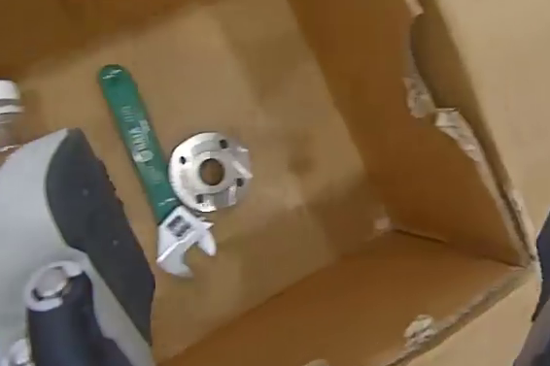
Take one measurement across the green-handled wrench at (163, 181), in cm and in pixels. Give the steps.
True size ≈ 12.8 cm
Edge pixels: (126, 70), (186, 250)
Size in the image = sqrt((186 - 126)^2 + (250 - 70)^2) = 190 px
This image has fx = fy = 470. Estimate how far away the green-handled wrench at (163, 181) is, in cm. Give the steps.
Distance = focal length * true size / size in the image = 470 * 12.8 / 190 = 31.7 cm
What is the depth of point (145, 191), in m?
0.312
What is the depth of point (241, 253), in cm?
33.8
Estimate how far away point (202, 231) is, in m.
0.318
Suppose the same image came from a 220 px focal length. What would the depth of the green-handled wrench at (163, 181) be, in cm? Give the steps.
Distance = focal length * true size / size in the image = 220 * 12.8 / 190 = 14.8 cm
